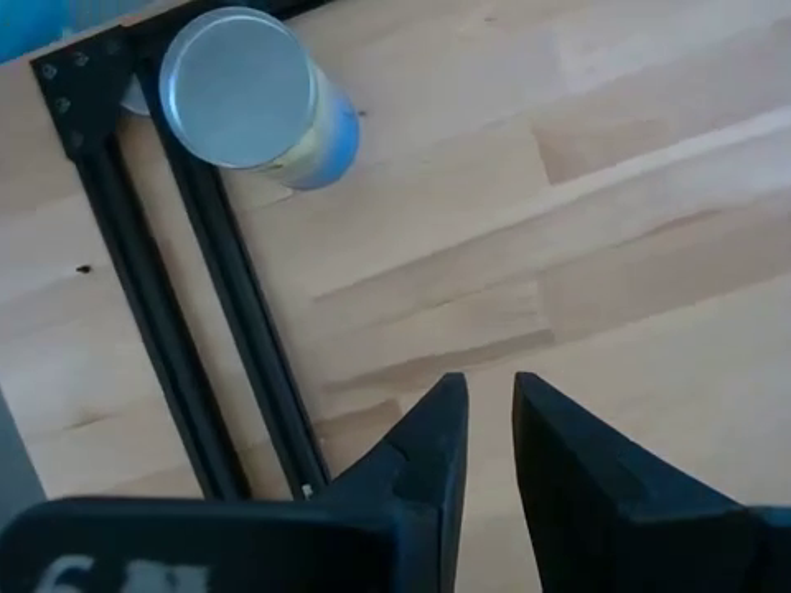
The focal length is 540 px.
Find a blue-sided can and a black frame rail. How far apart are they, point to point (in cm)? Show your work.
Blue-sided can: pixel (261, 116), depth ≈ 23.2 cm
Black frame rail: pixel (86, 73), depth ≈ 30.5 cm
Gap across the image ≈ 13.6 cm
Depth gap = 30.5 - 23.2 = 7.3 cm
Straight-line distance = √(gap across the image² + depth gap²) = √(13.6² + 7.3²) = 15.4 cm
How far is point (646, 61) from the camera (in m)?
0.31
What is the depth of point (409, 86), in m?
0.32
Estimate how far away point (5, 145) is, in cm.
33.6
